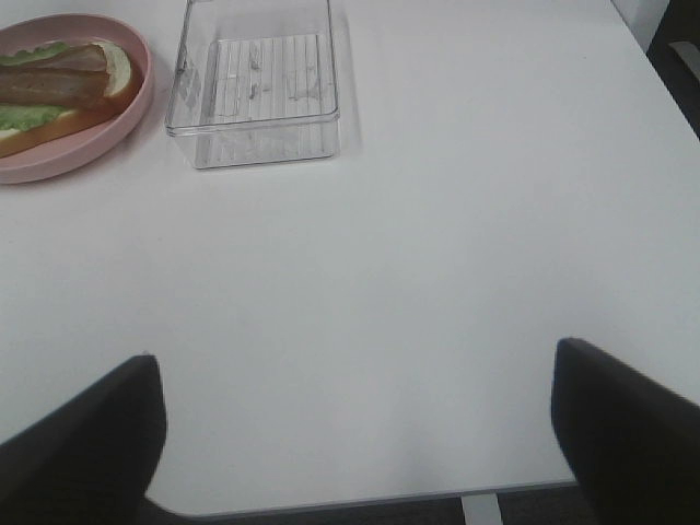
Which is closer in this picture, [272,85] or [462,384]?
[462,384]

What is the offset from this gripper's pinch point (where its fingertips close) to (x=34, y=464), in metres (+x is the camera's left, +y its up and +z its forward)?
(0.044, 0.000, -0.043)

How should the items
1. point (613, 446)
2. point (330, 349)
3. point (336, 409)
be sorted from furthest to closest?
point (330, 349)
point (336, 409)
point (613, 446)

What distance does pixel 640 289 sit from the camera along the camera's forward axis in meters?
0.363

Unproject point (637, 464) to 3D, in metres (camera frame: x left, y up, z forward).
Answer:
(-0.047, -0.036, 0.091)

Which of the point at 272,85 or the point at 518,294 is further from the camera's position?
the point at 272,85

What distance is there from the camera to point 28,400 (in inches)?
13.64

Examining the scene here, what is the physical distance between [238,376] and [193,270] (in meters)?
0.091

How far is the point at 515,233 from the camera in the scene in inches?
15.49

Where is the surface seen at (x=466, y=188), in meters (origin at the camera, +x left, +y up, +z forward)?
(-0.089, 0.042, 0.419)

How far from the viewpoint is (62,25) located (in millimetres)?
539

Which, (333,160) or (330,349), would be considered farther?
(333,160)

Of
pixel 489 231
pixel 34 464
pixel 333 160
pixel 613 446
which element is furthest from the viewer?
pixel 333 160

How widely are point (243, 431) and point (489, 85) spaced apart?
0.349 metres

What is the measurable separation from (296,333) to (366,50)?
0.295 m

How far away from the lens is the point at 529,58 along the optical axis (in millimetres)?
499

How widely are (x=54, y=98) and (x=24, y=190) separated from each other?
0.083 m

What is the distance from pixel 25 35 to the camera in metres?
0.535

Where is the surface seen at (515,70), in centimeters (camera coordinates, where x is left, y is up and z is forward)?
(-14.8, 15.5, 49.2)

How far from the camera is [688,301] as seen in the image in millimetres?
356

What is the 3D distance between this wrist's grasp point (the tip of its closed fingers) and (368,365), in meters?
0.229

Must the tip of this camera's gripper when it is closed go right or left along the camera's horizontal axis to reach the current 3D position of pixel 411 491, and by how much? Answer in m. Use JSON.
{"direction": "right", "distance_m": 0.034}

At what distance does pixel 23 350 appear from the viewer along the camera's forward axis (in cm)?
36.6

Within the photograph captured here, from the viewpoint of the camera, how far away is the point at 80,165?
0.447 m

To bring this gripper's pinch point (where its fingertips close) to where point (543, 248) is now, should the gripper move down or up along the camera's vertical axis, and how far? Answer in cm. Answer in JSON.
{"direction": "up", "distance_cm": 2.8}

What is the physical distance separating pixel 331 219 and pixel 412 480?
19.0cm

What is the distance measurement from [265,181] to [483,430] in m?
0.245
